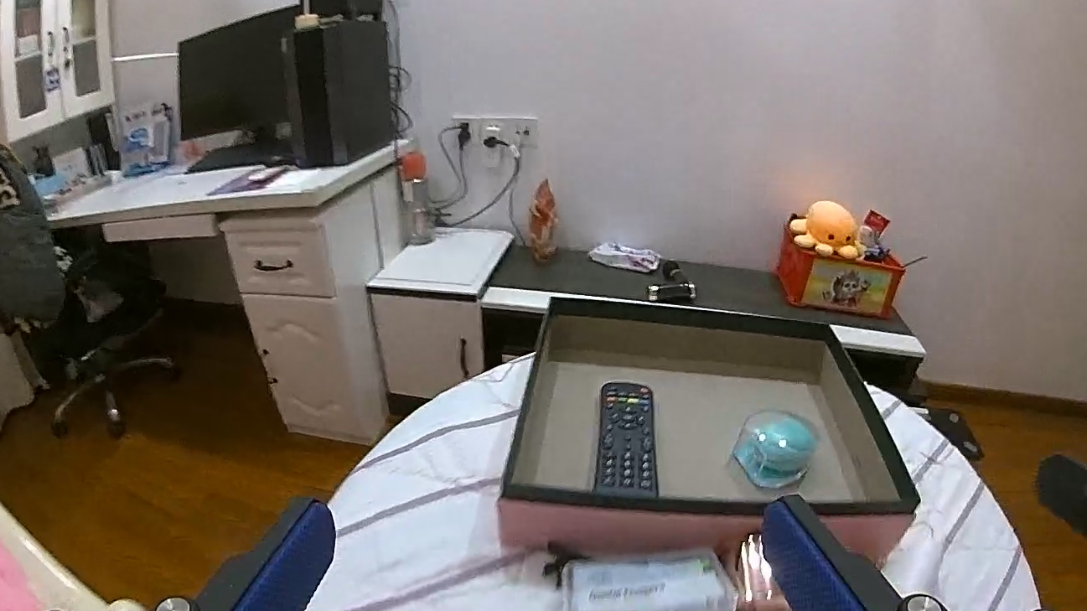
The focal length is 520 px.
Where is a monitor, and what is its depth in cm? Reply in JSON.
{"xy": [231, 69], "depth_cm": 119.5}
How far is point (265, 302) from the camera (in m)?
1.153
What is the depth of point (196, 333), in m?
1.845
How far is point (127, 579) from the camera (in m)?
0.900
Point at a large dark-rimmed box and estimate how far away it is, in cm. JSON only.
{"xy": [711, 368], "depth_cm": 48.5}
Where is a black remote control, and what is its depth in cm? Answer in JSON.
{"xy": [628, 455], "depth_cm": 36.5}
